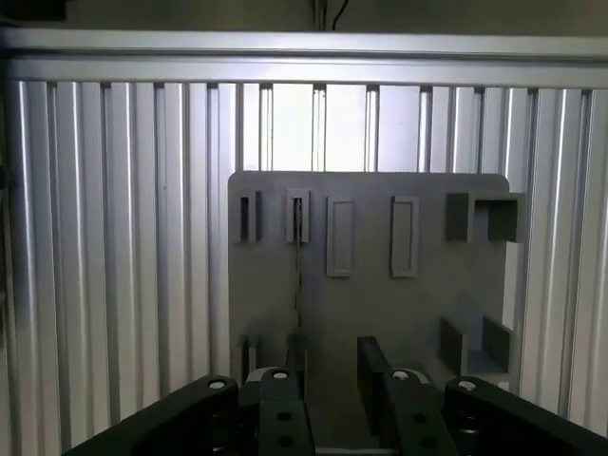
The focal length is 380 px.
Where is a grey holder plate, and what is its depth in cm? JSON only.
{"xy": [404, 247], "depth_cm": 27.0}
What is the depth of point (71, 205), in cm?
28.4
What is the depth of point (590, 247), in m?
0.286
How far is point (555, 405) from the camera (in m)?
0.293
